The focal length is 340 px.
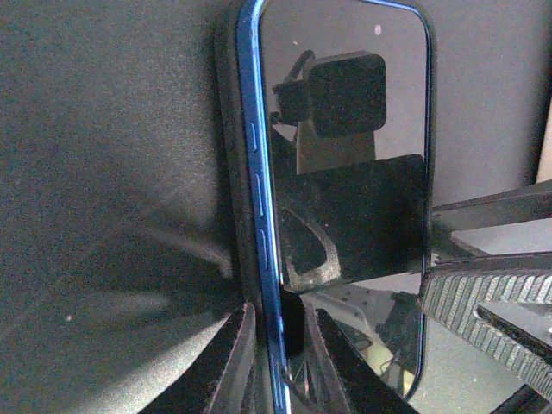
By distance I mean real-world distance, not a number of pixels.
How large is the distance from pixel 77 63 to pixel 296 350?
0.090 metres

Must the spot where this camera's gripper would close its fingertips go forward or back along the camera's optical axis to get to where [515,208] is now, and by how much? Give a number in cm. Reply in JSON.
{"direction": "forward", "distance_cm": 2.6}

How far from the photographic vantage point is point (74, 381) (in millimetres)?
85

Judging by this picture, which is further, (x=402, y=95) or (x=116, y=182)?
(x=402, y=95)

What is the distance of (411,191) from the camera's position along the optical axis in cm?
11.6

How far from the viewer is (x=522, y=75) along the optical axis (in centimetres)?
16.1

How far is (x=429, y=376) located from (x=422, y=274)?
0.075 metres

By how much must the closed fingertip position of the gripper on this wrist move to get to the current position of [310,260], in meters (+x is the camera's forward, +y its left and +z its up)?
(0.001, -0.009, 0.019)

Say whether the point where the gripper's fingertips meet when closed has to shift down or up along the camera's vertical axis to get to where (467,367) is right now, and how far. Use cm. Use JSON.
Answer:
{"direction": "down", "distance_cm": 5.5}

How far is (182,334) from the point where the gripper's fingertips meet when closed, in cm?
2.8

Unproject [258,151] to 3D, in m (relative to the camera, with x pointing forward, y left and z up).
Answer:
(0.084, 0.005, 0.014)

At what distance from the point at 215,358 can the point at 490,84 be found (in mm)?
160

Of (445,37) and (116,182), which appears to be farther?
(445,37)

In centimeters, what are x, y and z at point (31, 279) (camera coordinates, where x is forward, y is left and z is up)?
(7.6, 5.6, -1.6)

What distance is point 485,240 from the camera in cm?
16.7

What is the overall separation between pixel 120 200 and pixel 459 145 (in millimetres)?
136

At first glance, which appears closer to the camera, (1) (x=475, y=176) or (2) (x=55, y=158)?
(2) (x=55, y=158)

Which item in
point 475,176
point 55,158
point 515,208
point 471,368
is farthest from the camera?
point 471,368

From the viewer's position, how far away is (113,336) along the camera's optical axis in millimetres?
88

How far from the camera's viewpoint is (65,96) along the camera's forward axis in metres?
0.073

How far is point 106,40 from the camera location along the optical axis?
0.075 meters

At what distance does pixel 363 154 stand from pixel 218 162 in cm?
4.2

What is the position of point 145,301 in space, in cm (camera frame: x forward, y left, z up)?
(9.0, 3.5, -2.4)

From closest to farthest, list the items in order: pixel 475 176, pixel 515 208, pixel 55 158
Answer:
pixel 55 158 → pixel 515 208 → pixel 475 176

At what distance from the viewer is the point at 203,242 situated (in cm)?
9.5

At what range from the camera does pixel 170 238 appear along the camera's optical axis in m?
0.090

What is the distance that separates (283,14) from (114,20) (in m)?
0.039
